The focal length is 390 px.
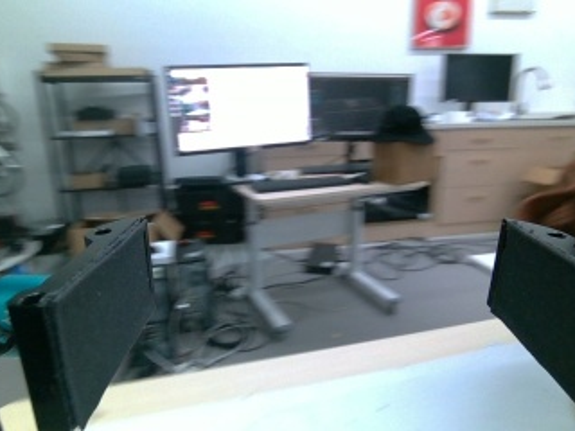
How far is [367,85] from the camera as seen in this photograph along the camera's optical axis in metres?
1.938

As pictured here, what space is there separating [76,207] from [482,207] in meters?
3.075

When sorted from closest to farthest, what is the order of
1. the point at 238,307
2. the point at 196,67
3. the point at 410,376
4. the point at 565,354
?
the point at 565,354 → the point at 410,376 → the point at 196,67 → the point at 238,307

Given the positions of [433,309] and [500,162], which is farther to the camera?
[500,162]

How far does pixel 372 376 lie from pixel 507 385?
15.3 centimetres

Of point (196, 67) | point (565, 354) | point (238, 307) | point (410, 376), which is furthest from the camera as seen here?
point (238, 307)

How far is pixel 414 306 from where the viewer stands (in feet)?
6.468

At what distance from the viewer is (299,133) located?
182.6 centimetres

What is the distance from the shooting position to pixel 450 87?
10.231 ft

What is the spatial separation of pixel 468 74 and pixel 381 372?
10.604ft

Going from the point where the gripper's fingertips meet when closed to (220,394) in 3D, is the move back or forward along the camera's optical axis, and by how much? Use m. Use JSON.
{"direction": "forward", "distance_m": 0.333}

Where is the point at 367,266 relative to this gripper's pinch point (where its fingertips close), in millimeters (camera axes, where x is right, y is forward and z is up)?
(496, 2361, -316)

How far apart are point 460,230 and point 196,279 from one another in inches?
86.56

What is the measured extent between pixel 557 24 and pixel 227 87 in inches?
125.48

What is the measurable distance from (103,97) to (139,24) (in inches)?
23.48

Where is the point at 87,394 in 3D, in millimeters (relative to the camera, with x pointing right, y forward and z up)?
(-35, 67, -31)

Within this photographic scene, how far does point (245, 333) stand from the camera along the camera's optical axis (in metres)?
1.737

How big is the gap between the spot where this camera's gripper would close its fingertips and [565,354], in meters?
0.063

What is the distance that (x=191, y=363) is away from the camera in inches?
59.69

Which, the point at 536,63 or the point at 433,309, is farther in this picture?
the point at 536,63

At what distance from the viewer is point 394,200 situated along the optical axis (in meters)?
2.929

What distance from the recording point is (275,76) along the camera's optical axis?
172.3 cm

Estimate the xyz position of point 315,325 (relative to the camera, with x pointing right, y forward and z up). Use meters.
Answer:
(0.128, 1.810, -0.512)

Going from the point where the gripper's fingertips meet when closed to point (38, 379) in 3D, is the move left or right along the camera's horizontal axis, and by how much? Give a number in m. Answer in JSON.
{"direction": "left", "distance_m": 0.047}

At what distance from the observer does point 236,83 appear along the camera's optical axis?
5.494 feet

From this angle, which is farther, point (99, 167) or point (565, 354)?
point (99, 167)

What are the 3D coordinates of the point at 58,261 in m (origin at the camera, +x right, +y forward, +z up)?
(-1.552, 2.607, -0.311)
